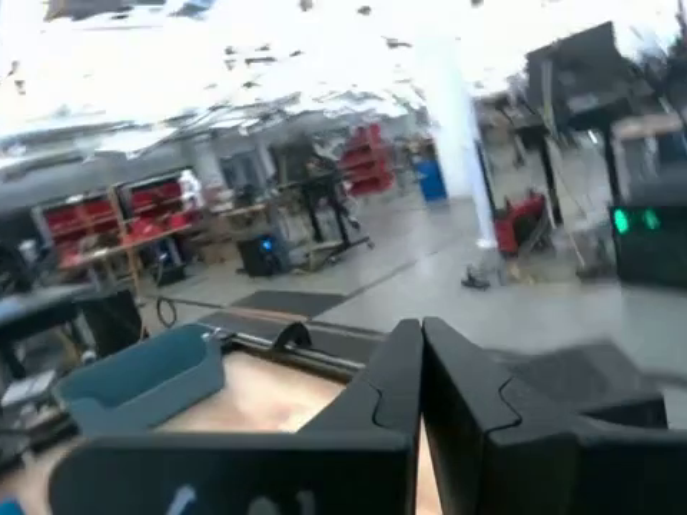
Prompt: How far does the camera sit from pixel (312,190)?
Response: Close to 5.30 metres.

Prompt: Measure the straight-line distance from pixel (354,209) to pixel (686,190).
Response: Just about 3.75 metres.

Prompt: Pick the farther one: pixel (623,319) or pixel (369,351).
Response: Pixel (369,351) is further away.

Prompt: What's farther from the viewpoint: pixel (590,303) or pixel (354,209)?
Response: Pixel (354,209).

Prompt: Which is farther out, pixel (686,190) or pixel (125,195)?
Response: Pixel (125,195), I'd say.

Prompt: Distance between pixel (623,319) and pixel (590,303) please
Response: Estimated: 0.28 metres.

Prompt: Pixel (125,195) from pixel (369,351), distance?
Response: I get 3.65 metres.

